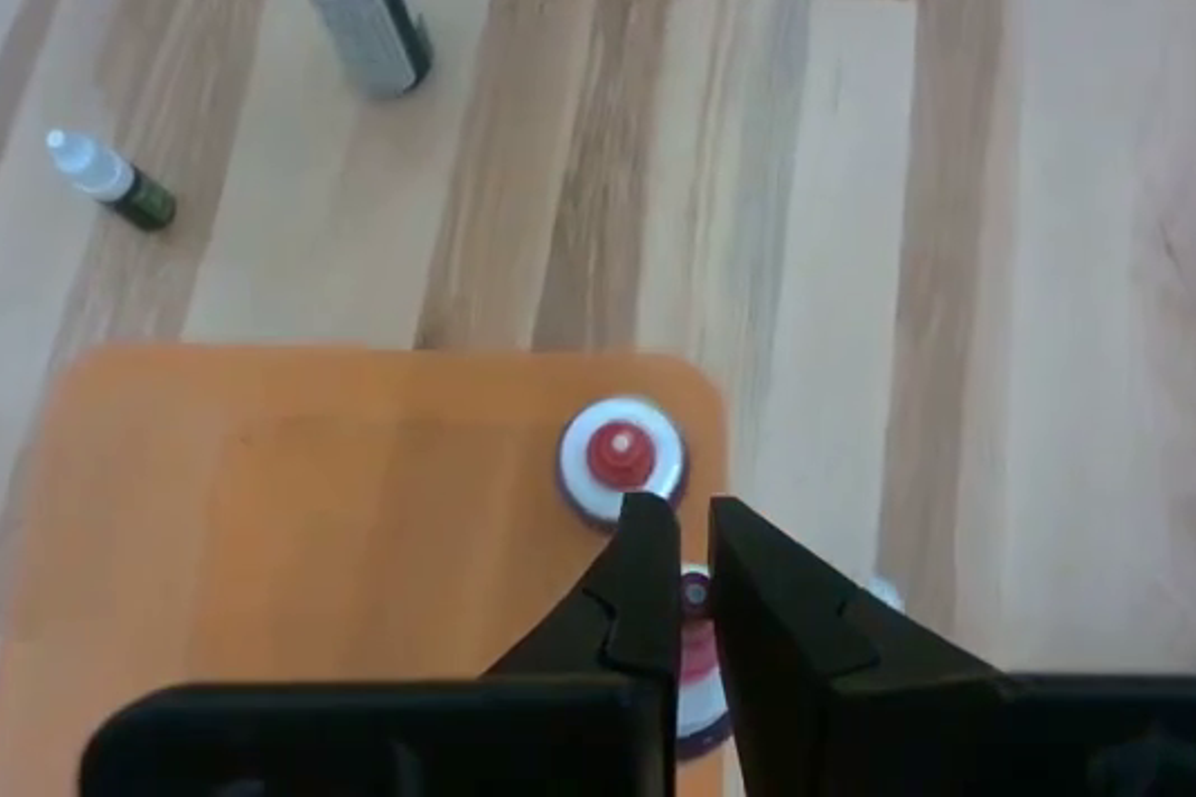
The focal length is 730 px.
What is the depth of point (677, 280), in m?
0.275
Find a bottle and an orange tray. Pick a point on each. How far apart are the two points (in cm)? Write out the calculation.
Bottle: pixel (97, 171), depth ≈ 24.6 cm
Orange tray: pixel (301, 520), depth ≈ 25.6 cm
Difference in the image plane ≈ 13.8 cm
Depth difference = 25.6 - 24.6 = 1.0 cm
Straight-line distance = √(difference in the image plane² + depth difference²) = √(13.8² + 1.0²) = 13.8 cm
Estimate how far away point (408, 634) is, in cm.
24.8
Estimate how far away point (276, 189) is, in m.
0.283
